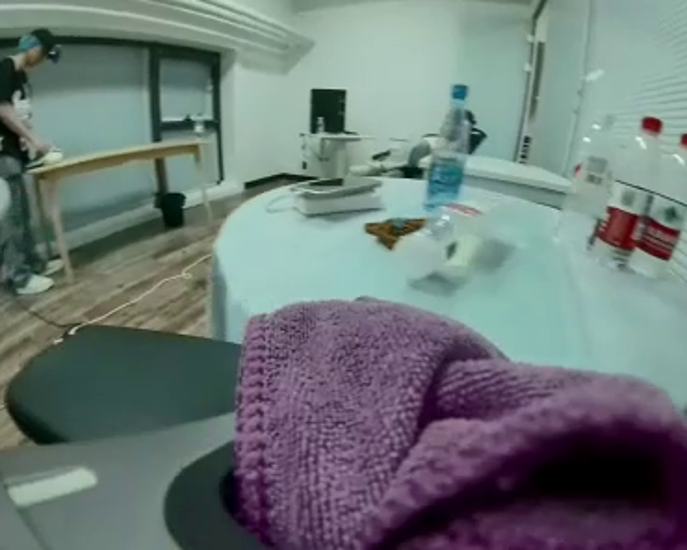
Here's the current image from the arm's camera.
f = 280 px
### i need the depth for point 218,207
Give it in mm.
3068 mm

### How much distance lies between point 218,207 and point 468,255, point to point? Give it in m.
3.289 m

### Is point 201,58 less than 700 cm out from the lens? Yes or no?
Yes

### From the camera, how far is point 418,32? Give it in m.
2.640 m

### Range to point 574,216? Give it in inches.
14.6 in

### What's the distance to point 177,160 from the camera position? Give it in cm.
290.7 cm

